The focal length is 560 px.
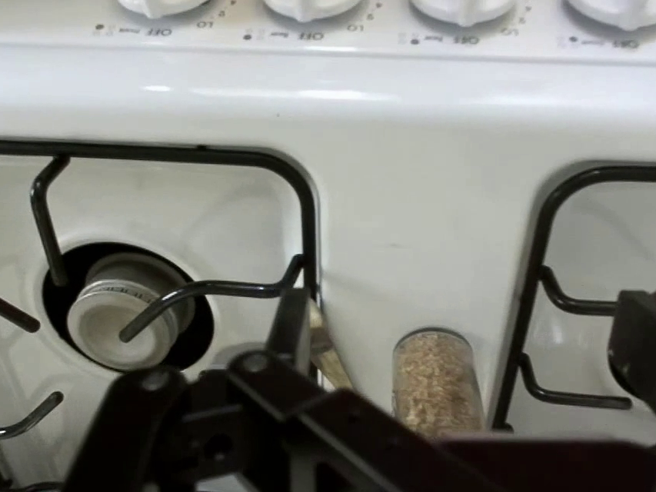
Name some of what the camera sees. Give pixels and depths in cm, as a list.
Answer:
- light utensil (327, 354): 31.3 cm

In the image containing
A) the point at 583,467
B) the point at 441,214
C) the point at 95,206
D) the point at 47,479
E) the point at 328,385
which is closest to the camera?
the point at 583,467

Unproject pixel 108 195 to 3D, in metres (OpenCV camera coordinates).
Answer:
(-0.112, -0.026, 0.295)

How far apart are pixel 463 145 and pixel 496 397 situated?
0.169m

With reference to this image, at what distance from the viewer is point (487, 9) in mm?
245

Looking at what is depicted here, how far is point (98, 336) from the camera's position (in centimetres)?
33.9

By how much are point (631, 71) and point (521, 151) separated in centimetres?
5.7

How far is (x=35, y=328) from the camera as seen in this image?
331mm

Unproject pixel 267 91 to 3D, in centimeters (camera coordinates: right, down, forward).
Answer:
(-2.6, -6.8, 24.9)

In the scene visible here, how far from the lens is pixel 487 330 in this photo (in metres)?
0.310

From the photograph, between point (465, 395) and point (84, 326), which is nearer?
point (465, 395)

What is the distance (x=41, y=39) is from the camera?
0.264 m

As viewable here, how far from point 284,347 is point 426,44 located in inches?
6.97

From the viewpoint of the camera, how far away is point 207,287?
314 mm

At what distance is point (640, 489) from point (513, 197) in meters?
0.198

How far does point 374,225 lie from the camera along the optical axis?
0.921 ft

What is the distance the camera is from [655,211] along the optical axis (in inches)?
10.92

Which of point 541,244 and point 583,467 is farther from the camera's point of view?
point 541,244
